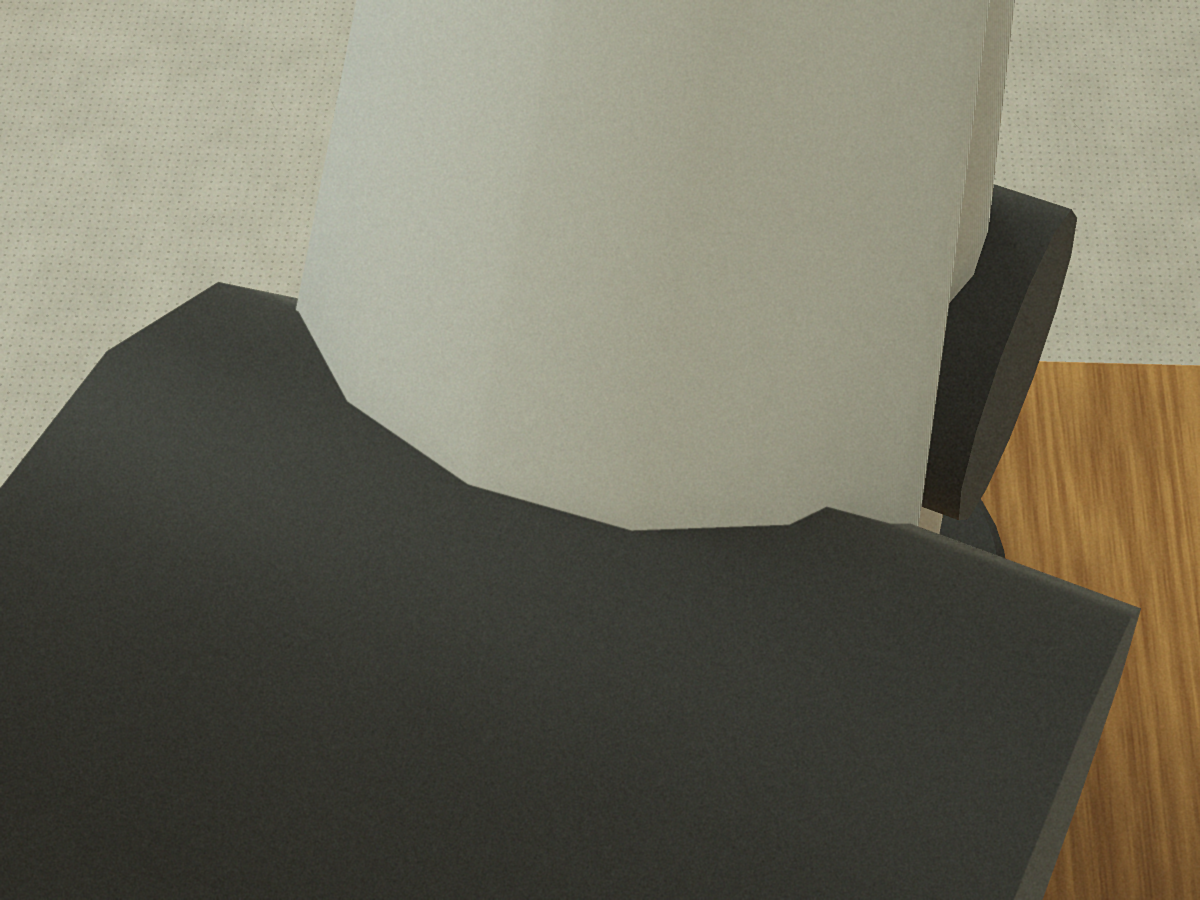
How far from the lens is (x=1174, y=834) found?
32.68 inches

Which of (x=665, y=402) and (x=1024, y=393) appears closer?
(x=665, y=402)

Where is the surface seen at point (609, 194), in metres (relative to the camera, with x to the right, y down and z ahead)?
(0.001, -0.028, 0.252)

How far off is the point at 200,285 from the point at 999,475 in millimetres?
1257

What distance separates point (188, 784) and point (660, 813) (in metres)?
0.049

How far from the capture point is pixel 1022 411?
3.103 ft

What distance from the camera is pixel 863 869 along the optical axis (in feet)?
0.713

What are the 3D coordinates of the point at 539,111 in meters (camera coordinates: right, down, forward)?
(-0.007, -0.038, 0.254)

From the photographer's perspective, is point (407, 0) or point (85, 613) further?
point (407, 0)

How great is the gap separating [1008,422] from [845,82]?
509 millimetres

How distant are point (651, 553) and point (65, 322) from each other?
73.37 inches

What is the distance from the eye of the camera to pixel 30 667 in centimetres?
23.9

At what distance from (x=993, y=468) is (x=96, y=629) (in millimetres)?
556

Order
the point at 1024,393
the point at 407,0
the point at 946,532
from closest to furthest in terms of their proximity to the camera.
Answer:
the point at 407,0
the point at 1024,393
the point at 946,532

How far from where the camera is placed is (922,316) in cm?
27.1

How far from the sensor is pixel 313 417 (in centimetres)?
25.2

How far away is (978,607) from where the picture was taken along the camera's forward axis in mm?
243

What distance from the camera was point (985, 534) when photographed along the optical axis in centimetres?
86.7

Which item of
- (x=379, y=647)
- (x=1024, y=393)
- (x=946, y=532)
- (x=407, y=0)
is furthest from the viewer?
(x=946, y=532)

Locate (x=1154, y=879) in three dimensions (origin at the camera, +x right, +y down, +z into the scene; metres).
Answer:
(0.199, 0.154, 0.820)

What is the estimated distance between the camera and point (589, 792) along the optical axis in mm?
224
